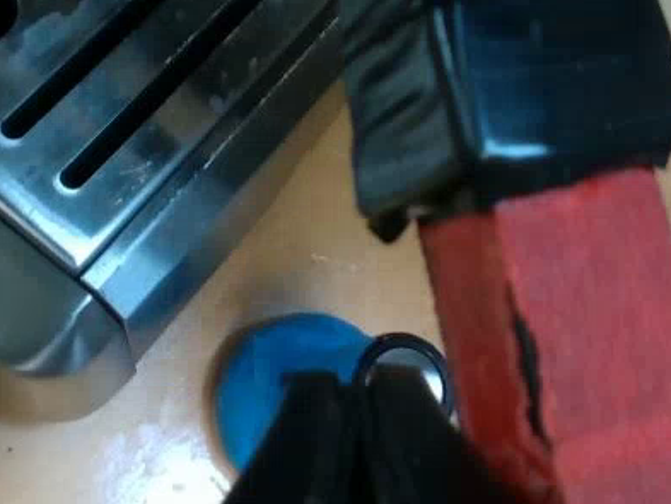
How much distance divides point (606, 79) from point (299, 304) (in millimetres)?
200

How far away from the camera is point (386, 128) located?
99 mm

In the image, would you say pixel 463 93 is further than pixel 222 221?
No

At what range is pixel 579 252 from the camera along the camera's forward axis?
0.301 feet

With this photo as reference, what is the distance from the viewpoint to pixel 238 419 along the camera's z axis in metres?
0.262

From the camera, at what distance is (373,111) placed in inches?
3.99

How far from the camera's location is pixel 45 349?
211 millimetres

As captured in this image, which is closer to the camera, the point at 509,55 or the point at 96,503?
the point at 509,55

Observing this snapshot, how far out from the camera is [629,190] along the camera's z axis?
0.094 m

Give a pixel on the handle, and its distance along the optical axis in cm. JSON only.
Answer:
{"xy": [531, 41], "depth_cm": 9.1}

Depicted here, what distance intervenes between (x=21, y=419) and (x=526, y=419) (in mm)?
194

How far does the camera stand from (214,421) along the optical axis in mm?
273

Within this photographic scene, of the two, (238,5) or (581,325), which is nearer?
(581,325)

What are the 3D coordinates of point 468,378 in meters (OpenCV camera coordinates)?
(0.012, 0.012, 0.097)

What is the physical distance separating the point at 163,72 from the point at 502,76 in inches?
5.95

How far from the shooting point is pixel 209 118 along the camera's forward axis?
0.756 feet

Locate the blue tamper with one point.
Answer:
(277,373)

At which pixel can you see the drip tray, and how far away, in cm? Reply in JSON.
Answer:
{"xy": [106, 24], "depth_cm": 22.6}

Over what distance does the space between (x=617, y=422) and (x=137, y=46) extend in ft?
0.541

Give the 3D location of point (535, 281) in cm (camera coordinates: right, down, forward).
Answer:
(1.7, 0.3, 9.0)
